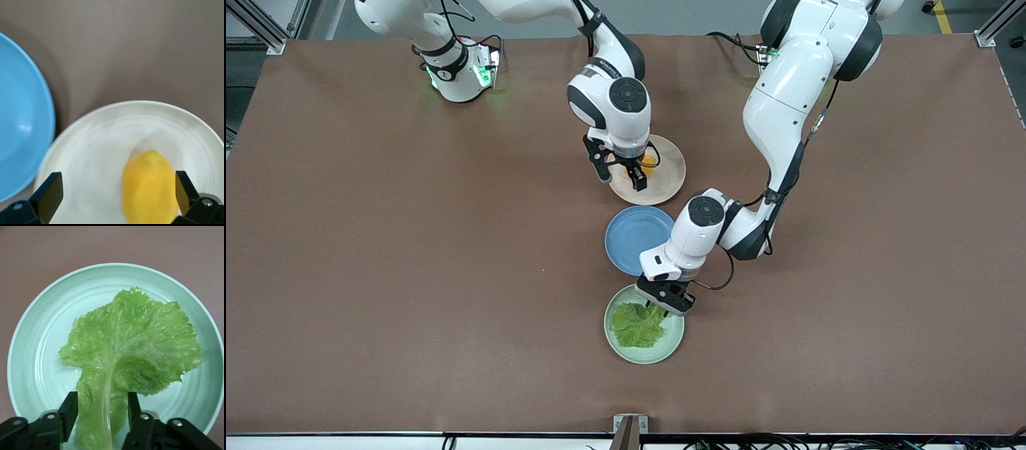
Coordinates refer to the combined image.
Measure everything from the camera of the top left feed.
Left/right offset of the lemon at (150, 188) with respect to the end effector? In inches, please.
Right: 1.1 in.
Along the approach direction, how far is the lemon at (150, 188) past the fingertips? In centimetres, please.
2.2 cm.
